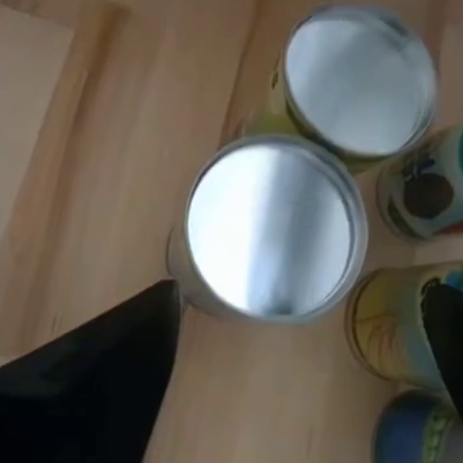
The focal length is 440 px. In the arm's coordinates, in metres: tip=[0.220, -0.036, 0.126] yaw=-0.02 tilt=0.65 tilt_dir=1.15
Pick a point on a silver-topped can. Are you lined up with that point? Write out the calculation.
Silver-topped can: pixel (274, 227)
Spot straight below the gripper: (266, 316)
Offset right in the picture ≈ 0.002 m
Offset up in the picture ≈ 0.031 m
Picture right, in the arm's axes = (cos(yaw), sin(yaw)) = (cos(-0.02), sin(-0.02)) = (1.000, -0.020)
Picture up, in the arm's axes = (-sin(yaw), cos(yaw)) = (0.020, 1.000)
Move = offset right * picture right + offset up * picture up = 0.002 * (1.000, -0.020) + 0.031 * (0.020, 1.000) = (0.003, 0.031) m
Target = tip + move = (0.220, -0.036) + (0.003, 0.031) = (0.223, -0.005) m
Length of the move = sqrt(0.003^2 + 0.031^2) = 0.031 m
Lined up (within 0.02 m)? 0.031 >= 0.02, so no
